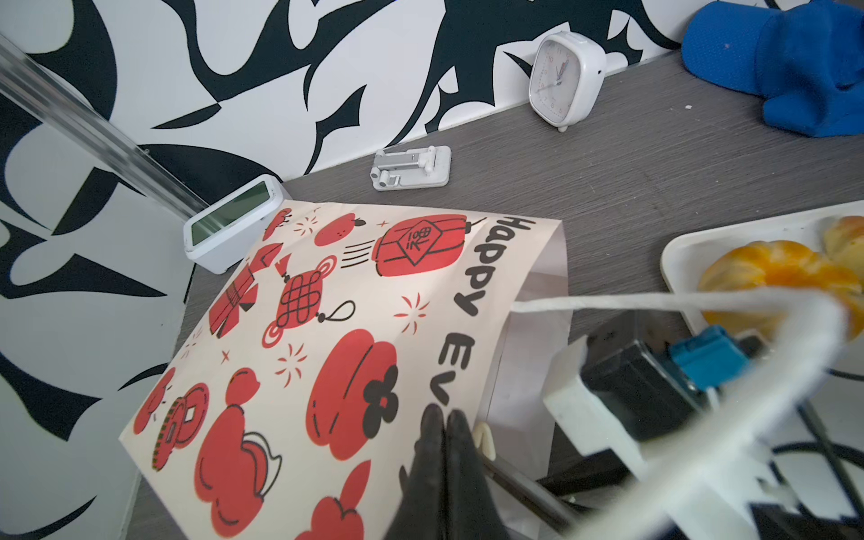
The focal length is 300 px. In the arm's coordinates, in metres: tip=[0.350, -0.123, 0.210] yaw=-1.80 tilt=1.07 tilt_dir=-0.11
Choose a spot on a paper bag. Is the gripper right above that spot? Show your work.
Paper bag: pixel (349, 329)
Going straight down, the gripper lands at: (487, 460)
Gap right in the image ≈ -0.055 m
Gap up in the image ≈ 0.050 m
Image right, in the arm's axes = (cos(yaw), sin(yaw)) = (cos(-1.80), sin(-1.80)) = (-0.227, -0.974)
Image up, in the arm's axes = (-sin(yaw), cos(yaw)) = (0.974, -0.227)
Move = gap right · image right + gap up · image up = -0.055 · (-0.227, -0.974) + 0.050 · (0.974, -0.227) = (0.061, 0.042) m
New position = tip + move = (0.350, -0.123) + (0.061, 0.042) = (0.411, -0.081) m
Length of the move = √(0.061² + 0.042²) = 0.074 m
Lined up (within 0.02 m)? 0.074 ≥ 0.02, so no
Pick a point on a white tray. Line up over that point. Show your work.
White tray: pixel (694, 250)
Going straight down, the gripper lands at: (487, 460)
Gap right in the image ≈ 0.217 m
Gap up in the image ≈ 0.160 m
Image right, in the arm's axes = (cos(yaw), sin(yaw)) = (cos(-1.80), sin(-1.80)) = (-0.227, -0.974)
Image up, in the arm's axes = (-sin(yaw), cos(yaw)) = (0.974, -0.227)
Move = gap right · image right + gap up · image up = 0.217 · (-0.227, -0.974) + 0.160 · (0.974, -0.227) = (0.107, -0.248) m
New position = tip + move = (0.350, -0.123) + (0.107, -0.248) = (0.457, -0.371) m
Length of the move = √(0.107² + (-0.248)²) = 0.270 m
Lined up before the move (within 0.02 m)? 0.270 ≥ 0.02, so no
